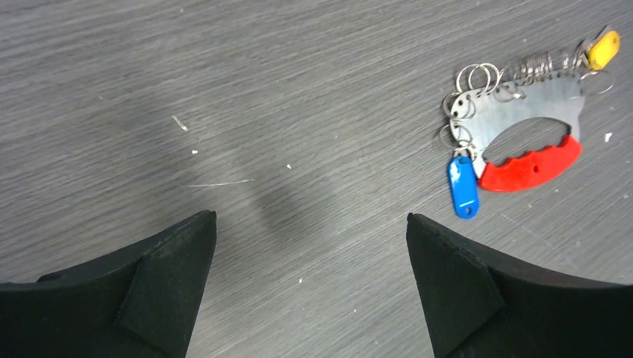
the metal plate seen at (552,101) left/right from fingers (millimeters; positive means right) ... +205
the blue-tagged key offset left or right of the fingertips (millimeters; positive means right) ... +113
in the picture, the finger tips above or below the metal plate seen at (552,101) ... below
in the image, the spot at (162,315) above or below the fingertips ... below
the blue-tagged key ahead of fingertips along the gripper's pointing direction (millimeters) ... 74
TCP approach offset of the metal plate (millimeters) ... 146
